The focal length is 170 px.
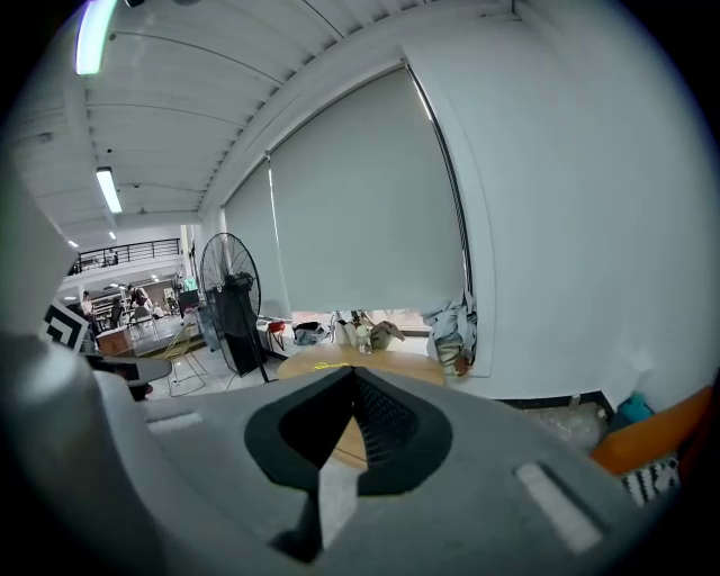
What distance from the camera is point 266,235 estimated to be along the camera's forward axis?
1.884 meters

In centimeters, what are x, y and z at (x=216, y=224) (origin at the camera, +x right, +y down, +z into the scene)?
(-257.9, -109.1, 254.2)

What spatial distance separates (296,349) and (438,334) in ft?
4.579

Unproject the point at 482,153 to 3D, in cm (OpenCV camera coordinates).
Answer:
(61.6, -63.3, 59.3)

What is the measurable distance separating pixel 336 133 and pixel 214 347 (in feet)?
11.543

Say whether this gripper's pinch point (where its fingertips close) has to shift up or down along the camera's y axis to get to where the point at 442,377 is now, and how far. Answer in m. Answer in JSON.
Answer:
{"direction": "down", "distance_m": 0.409}

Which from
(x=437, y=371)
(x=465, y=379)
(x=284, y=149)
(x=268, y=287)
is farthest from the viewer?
(x=268, y=287)

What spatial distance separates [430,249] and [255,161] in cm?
234.0

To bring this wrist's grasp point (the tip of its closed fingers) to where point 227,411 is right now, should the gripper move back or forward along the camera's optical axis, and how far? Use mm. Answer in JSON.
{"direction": "back", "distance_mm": 58}

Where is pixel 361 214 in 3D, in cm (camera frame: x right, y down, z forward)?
(4.5, -52.1, 123.1)

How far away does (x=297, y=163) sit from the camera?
1443 mm

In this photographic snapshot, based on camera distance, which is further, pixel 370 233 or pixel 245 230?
pixel 245 230

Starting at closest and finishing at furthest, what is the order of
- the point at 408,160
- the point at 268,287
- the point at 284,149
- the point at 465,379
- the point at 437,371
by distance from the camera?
the point at 437,371 → the point at 465,379 → the point at 408,160 → the point at 284,149 → the point at 268,287

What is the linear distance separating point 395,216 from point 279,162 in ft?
4.888

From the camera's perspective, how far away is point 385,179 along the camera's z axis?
1.091 meters

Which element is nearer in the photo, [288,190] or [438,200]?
[438,200]

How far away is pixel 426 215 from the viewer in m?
1.014

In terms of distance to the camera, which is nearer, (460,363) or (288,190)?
(460,363)

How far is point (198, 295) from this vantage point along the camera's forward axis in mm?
3082

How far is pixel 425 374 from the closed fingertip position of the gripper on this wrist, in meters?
0.802

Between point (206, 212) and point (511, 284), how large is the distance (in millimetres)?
4651

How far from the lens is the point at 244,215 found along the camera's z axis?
6.879ft

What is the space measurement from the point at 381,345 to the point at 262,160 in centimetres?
246.0

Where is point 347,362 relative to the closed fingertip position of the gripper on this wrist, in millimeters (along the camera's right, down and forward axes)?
(-43, 411, 828)

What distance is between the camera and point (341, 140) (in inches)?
46.35

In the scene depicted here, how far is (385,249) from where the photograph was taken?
1.195 meters

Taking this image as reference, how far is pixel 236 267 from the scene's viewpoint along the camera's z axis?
1.121m
